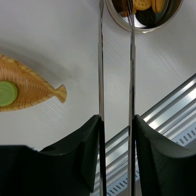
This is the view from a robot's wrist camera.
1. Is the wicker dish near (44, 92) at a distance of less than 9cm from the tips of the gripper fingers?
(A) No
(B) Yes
A
